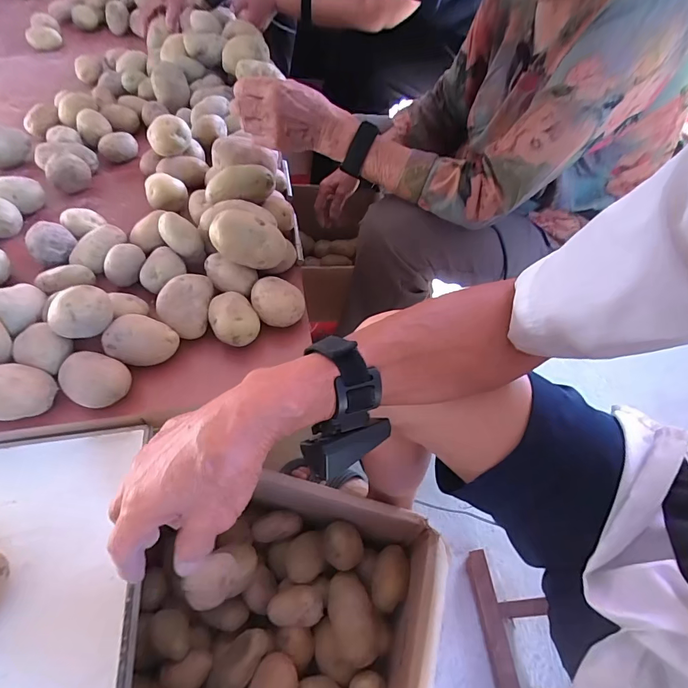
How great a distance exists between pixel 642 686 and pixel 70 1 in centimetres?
160.3

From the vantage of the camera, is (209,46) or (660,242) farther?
(209,46)

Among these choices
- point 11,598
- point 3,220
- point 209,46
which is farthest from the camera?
point 209,46

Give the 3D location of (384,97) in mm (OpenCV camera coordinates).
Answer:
(98, -597, 991)

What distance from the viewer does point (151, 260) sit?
0.498m

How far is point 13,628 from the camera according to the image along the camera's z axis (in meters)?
0.331

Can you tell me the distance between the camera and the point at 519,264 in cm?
66.2

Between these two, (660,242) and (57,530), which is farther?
(57,530)

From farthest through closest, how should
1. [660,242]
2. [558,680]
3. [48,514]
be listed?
1. [558,680]
2. [48,514]
3. [660,242]

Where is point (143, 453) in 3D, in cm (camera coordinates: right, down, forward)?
(-13.5, 7.4, 27.6)

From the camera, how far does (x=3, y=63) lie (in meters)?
0.900

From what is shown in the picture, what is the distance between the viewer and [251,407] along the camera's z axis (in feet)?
0.838

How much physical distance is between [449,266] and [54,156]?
1.952 ft

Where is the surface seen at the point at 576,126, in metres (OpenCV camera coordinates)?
(0.261, -0.244, 0.459)

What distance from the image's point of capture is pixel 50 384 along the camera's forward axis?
1.367 feet

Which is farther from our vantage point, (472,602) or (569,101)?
(472,602)

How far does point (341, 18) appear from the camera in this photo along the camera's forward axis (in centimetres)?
86.8

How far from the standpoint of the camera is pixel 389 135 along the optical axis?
791 millimetres

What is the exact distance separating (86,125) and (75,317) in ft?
1.527

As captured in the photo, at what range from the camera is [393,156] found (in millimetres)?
509

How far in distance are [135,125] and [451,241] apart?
0.614m

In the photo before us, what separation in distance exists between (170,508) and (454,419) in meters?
0.249

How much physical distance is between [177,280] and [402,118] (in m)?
0.575
